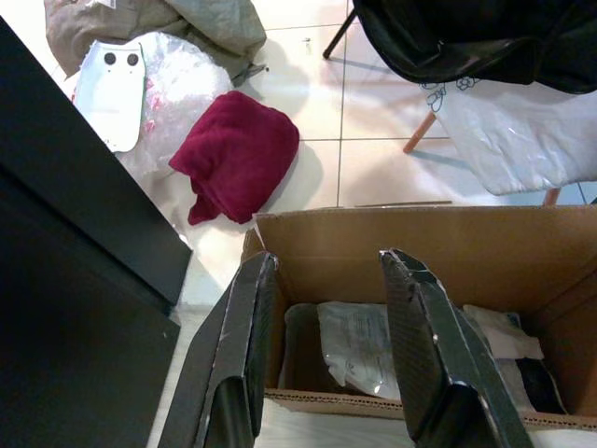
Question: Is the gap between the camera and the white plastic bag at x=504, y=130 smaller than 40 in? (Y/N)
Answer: Y.

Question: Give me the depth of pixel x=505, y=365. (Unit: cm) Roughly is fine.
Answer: 56 cm.

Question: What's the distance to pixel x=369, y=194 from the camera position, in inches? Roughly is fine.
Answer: 37 in.

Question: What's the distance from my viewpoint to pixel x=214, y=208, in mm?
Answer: 944 mm.

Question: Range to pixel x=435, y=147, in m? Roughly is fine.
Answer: 0.99 m.

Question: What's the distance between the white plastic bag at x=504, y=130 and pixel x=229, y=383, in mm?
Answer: 708 mm.

